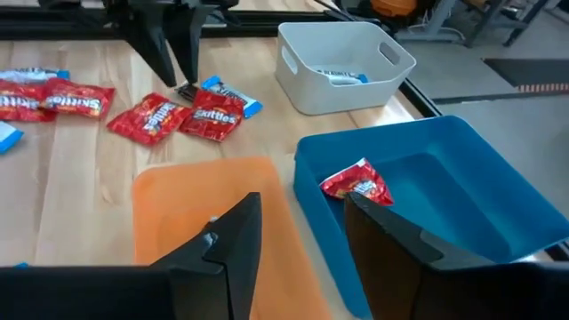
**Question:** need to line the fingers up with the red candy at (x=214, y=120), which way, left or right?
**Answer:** left

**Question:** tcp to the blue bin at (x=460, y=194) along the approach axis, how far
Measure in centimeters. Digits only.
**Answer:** 25.2

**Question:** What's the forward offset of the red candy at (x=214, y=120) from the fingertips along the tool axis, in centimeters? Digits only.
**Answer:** 28.0

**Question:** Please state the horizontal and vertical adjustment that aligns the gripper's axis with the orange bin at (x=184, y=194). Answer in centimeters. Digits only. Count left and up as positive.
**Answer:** [+11.1, -8.1]

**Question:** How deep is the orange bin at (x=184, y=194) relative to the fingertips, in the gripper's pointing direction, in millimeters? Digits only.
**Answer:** 165

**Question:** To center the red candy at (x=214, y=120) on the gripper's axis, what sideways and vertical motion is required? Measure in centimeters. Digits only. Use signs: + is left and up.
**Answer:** [+10.3, -3.2]

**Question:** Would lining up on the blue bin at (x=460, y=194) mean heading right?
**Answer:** Yes

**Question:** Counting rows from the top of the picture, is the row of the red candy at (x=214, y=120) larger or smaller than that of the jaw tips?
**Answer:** Smaller

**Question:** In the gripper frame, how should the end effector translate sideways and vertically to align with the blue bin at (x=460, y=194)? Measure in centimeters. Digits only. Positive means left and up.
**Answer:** [-22.8, -12.7]

